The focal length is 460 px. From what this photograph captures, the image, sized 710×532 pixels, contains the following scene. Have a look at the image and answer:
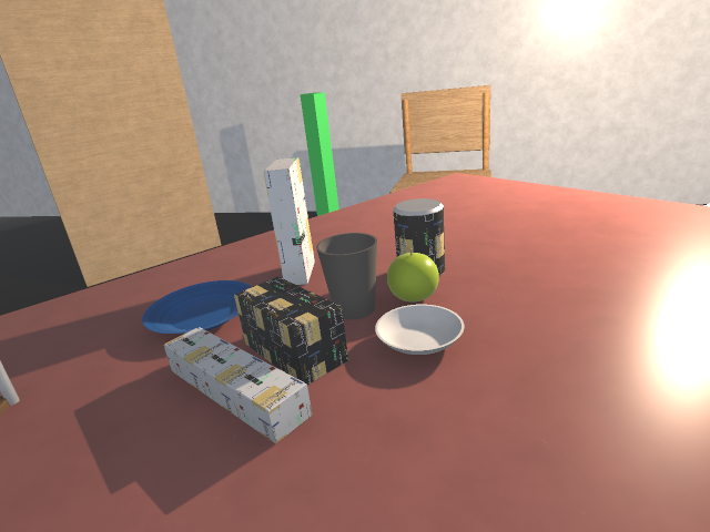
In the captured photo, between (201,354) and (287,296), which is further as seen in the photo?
(287,296)

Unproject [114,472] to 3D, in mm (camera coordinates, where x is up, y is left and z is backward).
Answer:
(-183, 213, -406)

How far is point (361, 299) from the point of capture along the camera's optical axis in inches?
23.39

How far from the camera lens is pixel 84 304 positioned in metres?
0.74

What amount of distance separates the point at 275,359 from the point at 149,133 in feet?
8.22

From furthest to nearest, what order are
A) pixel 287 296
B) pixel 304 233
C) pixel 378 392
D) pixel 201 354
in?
pixel 304 233
pixel 287 296
pixel 201 354
pixel 378 392

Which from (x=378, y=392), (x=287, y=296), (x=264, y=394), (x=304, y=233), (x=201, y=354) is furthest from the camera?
(x=304, y=233)

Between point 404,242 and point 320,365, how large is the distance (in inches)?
10.00

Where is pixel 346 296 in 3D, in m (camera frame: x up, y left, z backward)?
(-0.039, 0.011, -0.589)

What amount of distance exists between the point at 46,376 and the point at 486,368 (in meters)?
0.52

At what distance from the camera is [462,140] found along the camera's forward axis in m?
2.24

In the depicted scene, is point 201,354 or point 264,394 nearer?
point 264,394

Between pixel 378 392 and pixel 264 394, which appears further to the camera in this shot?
pixel 378 392

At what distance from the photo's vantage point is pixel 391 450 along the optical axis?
396 millimetres

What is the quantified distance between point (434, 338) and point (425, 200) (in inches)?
9.63

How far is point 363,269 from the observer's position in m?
0.57

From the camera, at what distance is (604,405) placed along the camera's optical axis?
0.42 metres

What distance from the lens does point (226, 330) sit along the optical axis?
616mm

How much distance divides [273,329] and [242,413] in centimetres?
9.3

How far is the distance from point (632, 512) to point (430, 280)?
335 millimetres

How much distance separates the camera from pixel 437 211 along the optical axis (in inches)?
25.75

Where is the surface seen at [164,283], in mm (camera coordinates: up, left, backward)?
(-30, 328, -790)

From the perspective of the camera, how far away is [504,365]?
487mm
